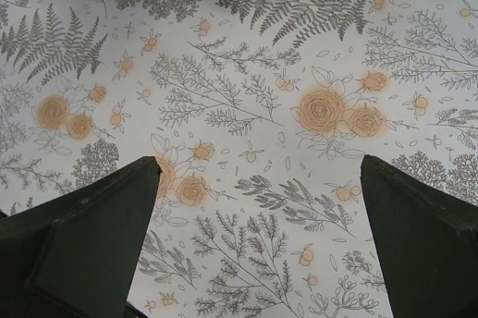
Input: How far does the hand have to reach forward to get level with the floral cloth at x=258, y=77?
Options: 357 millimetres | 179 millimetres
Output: 179 millimetres
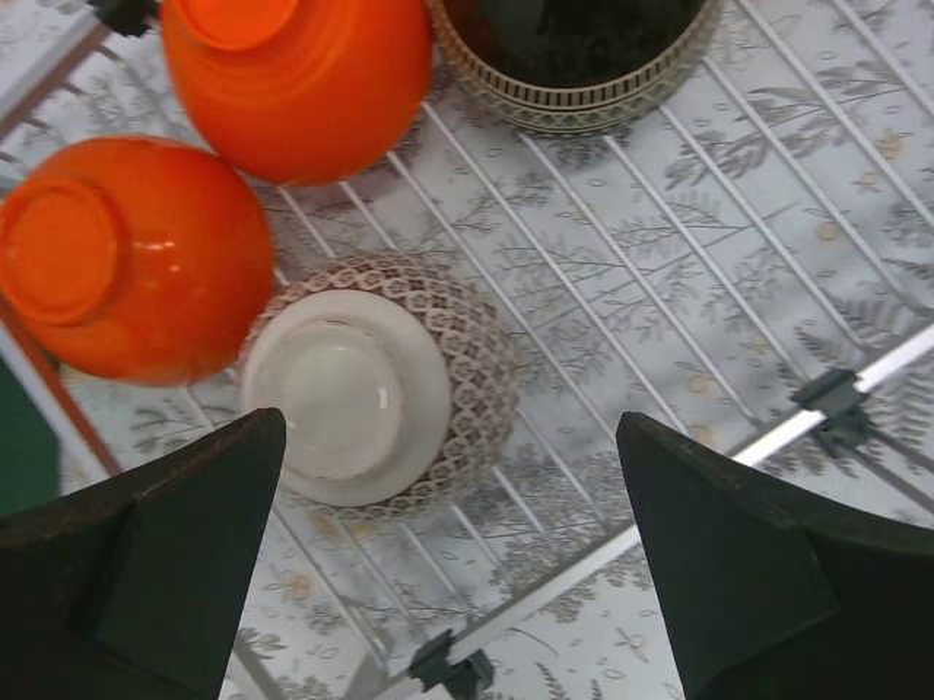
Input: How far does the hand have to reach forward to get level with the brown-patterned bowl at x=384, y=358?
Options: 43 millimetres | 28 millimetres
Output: 28 millimetres
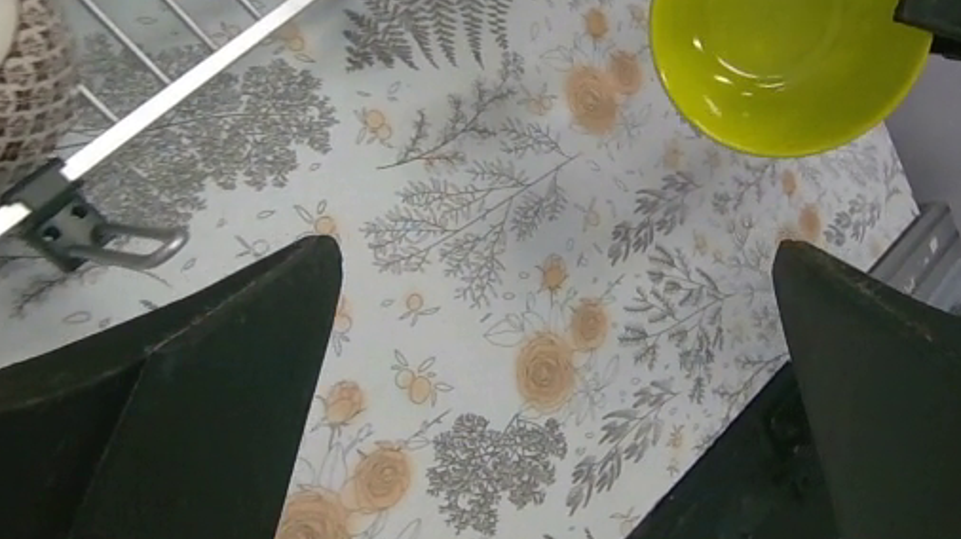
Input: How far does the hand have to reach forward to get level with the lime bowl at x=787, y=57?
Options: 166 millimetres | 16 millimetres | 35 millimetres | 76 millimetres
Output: 166 millimetres
